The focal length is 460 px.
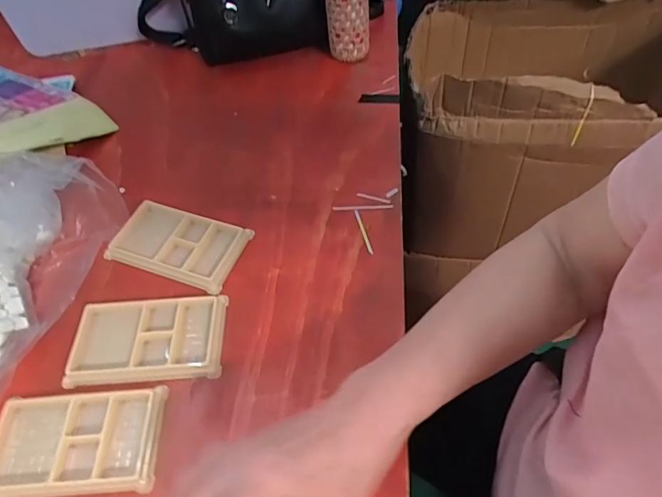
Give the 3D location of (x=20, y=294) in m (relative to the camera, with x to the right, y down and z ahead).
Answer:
(-0.294, 0.044, 0.438)

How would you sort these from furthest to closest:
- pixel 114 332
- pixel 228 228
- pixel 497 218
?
1. pixel 497 218
2. pixel 228 228
3. pixel 114 332

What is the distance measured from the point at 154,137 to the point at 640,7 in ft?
2.847

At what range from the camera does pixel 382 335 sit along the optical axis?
40.5 centimetres

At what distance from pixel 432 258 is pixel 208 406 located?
0.624m

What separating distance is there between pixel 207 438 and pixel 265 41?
525 millimetres

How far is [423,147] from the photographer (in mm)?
686

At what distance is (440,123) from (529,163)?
0.147 m

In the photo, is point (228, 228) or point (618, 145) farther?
point (618, 145)

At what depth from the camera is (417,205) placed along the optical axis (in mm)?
773

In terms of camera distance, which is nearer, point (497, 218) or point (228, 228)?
point (228, 228)

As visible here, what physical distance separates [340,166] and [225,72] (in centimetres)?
26.2

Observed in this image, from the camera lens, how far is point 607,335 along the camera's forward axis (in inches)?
10.57

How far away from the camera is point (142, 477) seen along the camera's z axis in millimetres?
351

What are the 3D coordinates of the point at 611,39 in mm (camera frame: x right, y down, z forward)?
(536, -399, 882)

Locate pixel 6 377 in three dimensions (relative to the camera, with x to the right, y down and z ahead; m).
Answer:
(-0.285, 0.113, 0.405)

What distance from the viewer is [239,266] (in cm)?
46.7

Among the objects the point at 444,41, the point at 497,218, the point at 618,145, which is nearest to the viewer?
the point at 618,145

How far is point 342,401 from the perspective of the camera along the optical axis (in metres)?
0.292

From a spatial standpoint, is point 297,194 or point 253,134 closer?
point 297,194

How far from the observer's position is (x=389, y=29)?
0.713 metres

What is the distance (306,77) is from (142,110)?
0.743 feet

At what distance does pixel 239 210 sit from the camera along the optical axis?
51.9cm
